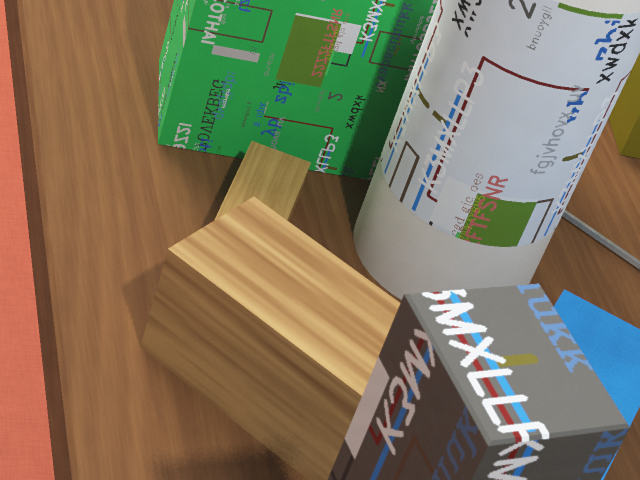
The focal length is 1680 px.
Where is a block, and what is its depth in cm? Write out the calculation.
Location: (270, 332)
Endpoints: (216, 407), (329, 251)
Size in the image = sqrt((329 - 216)^2 + (407 - 251)^2) = 193 px
Physical size ≈ 6.9 cm
Depth = focal length * physical size / size in the image = 1680 * 6.9 / 193 = 60.1 cm
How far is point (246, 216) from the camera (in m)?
0.604
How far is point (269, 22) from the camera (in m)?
0.664
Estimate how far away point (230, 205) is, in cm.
65.6
